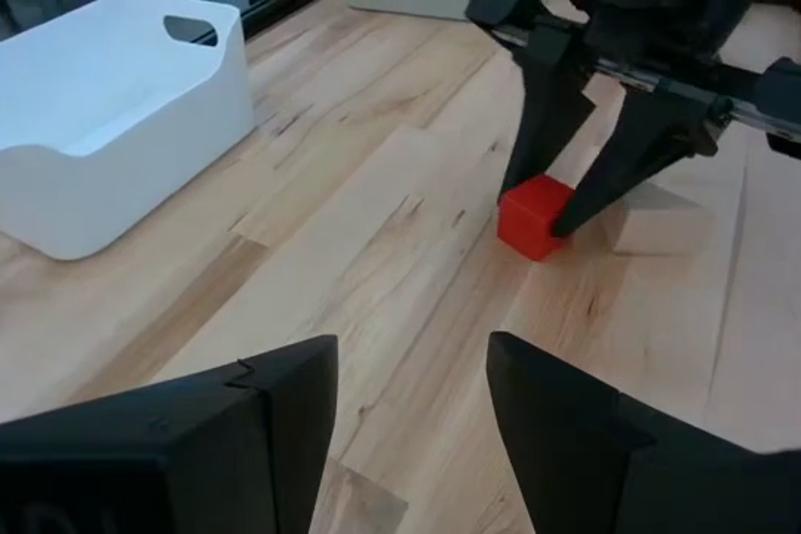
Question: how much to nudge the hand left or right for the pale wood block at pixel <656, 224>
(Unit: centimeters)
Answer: right: 13.3 cm

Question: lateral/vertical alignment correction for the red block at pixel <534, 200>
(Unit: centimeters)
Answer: right: 7.5 cm and up: 0.6 cm

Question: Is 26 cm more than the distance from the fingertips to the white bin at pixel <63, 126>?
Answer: no

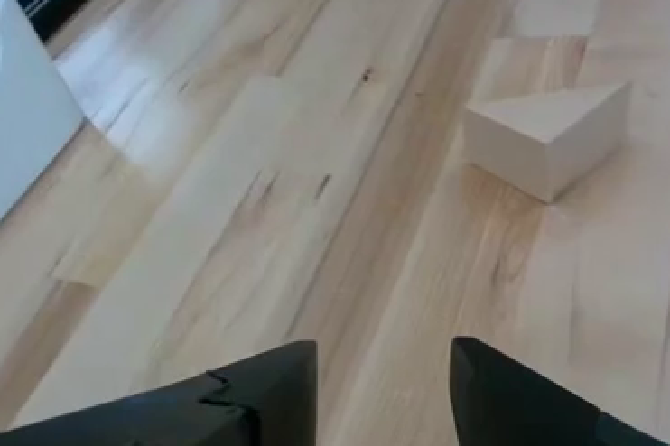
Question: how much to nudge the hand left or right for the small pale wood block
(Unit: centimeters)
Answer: right: 6.3 cm

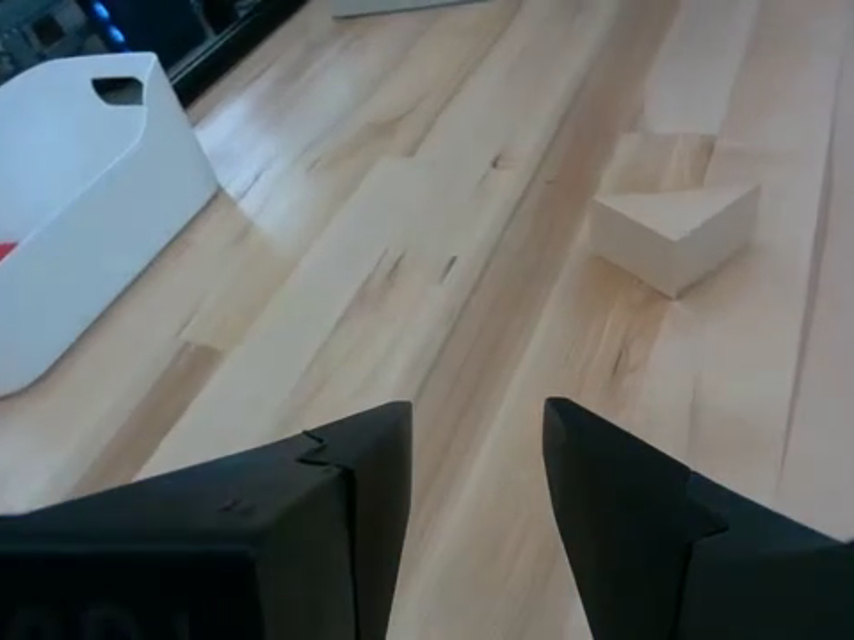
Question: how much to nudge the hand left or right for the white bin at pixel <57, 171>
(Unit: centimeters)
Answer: left: 26.6 cm

